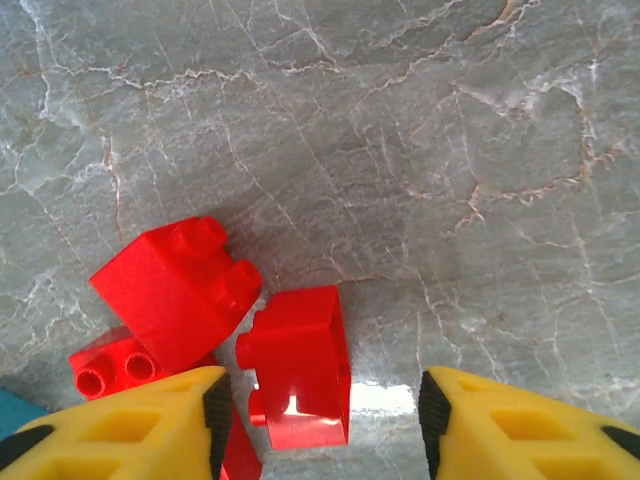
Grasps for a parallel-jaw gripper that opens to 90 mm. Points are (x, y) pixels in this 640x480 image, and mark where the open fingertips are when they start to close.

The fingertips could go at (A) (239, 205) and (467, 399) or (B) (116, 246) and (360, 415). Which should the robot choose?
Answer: B

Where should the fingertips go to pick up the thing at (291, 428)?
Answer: [[131, 230], [357, 412]]

